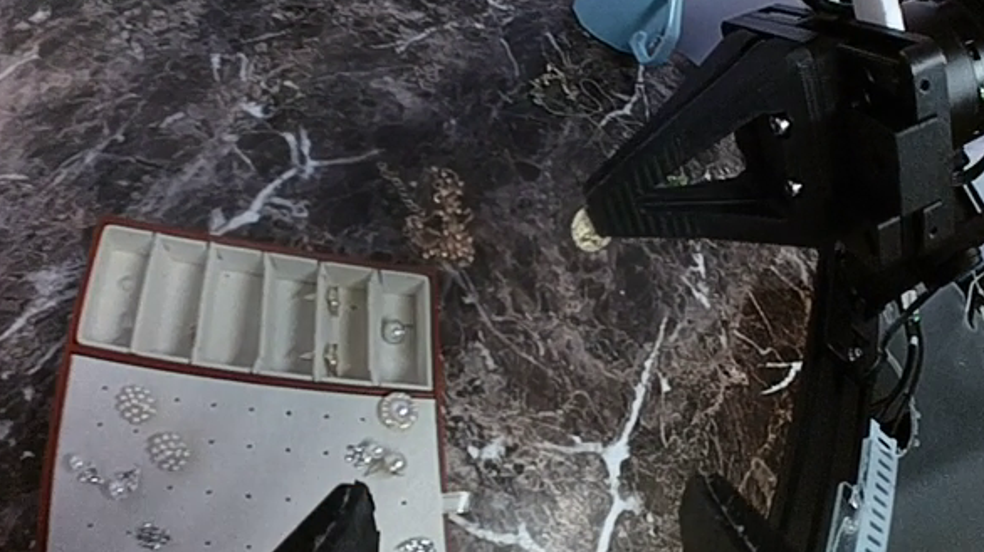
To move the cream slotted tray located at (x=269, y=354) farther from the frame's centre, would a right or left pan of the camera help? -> right
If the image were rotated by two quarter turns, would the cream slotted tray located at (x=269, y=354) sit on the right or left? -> right
